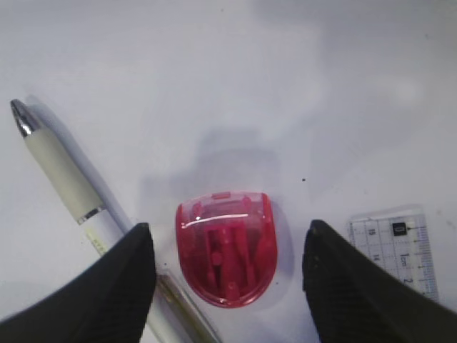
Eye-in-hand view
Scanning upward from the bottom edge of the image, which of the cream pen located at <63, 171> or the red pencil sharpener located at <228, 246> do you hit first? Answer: the red pencil sharpener
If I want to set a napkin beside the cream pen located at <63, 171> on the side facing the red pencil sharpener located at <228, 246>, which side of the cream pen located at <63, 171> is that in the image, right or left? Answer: right
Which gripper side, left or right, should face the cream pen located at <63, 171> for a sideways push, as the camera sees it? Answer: left
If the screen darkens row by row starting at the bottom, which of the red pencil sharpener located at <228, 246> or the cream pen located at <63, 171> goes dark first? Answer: the red pencil sharpener
